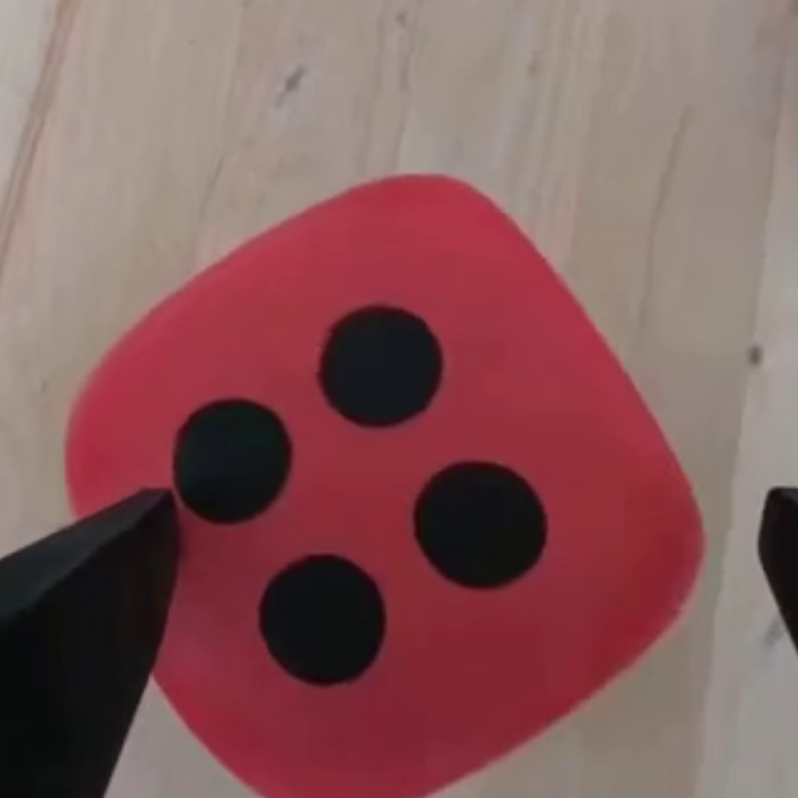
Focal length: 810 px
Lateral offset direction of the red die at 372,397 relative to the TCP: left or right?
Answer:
Left.
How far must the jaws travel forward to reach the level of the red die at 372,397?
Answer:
~0.2 inches.
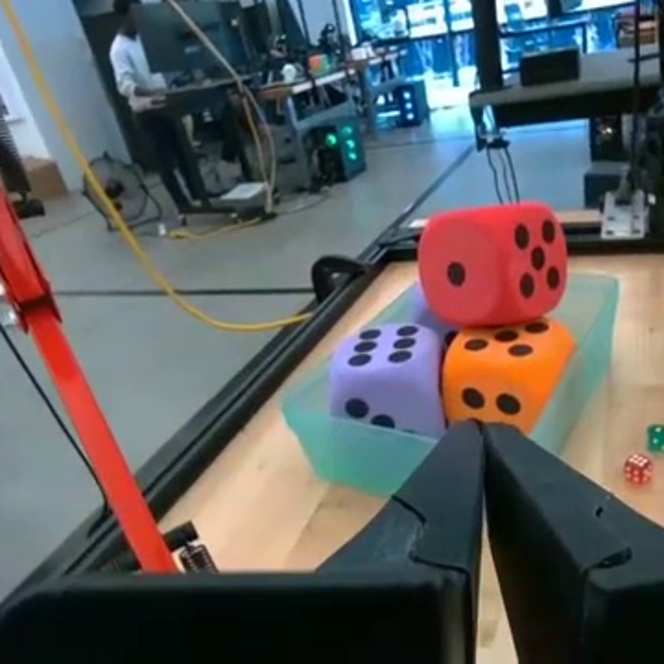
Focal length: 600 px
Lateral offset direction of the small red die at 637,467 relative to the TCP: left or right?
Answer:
Right.
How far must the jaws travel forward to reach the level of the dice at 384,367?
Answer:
~10.7 inches.
